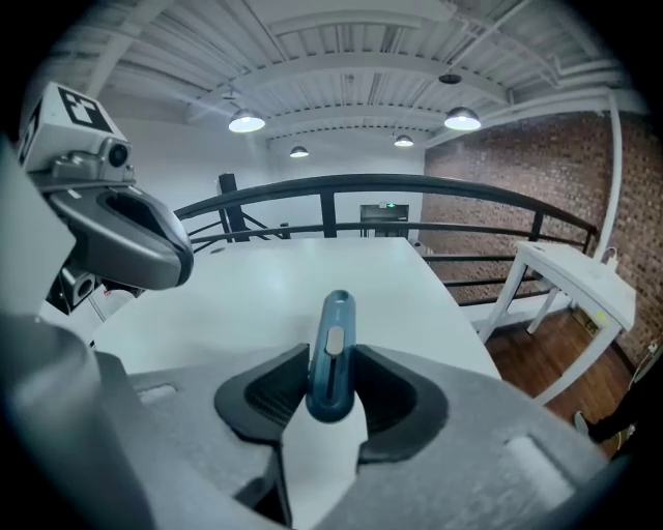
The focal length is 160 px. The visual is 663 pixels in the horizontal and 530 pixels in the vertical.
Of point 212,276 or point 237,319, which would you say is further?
point 212,276

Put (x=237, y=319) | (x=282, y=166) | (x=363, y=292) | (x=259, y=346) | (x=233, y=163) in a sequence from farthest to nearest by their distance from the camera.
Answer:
(x=282, y=166)
(x=233, y=163)
(x=363, y=292)
(x=237, y=319)
(x=259, y=346)

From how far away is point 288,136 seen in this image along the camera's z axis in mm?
4649

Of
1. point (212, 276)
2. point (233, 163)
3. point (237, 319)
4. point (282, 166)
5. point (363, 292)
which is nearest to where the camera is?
point (237, 319)

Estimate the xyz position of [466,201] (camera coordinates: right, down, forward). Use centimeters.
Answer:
(346.5, -165.8, 312.2)

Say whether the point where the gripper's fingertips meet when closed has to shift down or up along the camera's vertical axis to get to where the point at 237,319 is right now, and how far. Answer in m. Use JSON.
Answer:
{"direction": "down", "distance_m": 0.034}

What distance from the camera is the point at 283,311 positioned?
0.242 m

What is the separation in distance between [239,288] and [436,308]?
1.232ft

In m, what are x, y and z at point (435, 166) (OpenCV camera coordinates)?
(3.516, -3.385, 4.210)

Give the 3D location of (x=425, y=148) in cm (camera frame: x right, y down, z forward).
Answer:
(344.0, -433.2, 446.8)

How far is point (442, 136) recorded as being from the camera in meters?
3.166

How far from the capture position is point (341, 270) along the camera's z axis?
0.353 metres

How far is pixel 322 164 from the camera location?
515.1 centimetres

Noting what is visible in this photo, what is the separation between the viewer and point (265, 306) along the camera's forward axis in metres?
0.251

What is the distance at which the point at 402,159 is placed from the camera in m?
4.749

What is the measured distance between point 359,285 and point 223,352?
0.249 m

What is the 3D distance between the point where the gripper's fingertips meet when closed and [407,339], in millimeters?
133

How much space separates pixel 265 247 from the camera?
0.528 m

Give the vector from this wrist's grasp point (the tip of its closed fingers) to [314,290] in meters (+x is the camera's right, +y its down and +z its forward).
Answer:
(-0.026, -0.006, 0.186)

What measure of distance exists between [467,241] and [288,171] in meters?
6.367

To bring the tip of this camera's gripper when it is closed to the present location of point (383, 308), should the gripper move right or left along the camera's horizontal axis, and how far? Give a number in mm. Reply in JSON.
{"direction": "right", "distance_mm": 88}

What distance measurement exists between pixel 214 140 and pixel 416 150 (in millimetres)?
6459

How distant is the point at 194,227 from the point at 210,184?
1.400 metres

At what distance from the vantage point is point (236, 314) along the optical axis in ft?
0.765

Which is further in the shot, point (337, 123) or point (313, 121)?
point (337, 123)

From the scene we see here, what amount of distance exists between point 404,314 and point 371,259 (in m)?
0.197

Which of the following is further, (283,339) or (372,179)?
(372,179)
